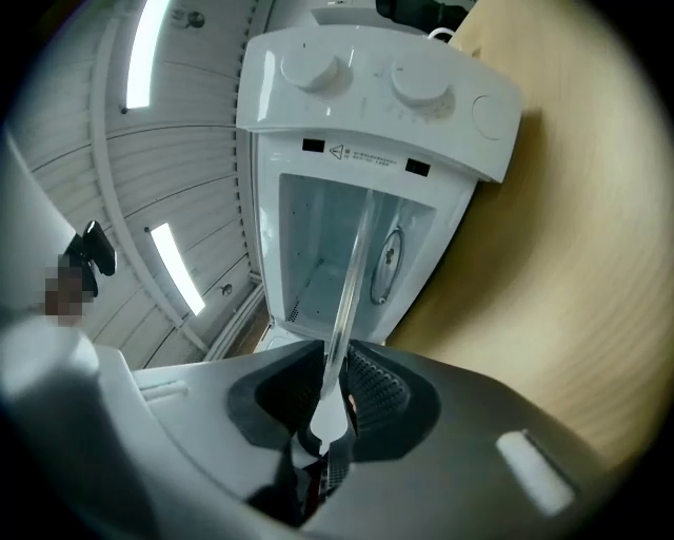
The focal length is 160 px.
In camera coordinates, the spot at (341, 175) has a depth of 14 cm.
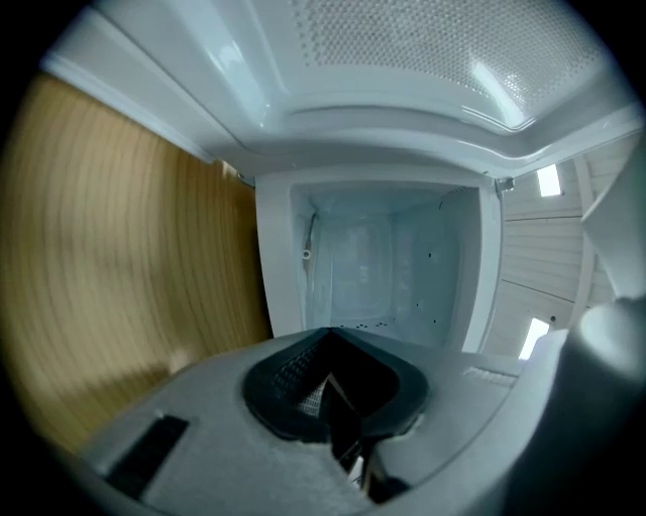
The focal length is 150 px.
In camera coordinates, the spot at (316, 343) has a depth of 9 cm.
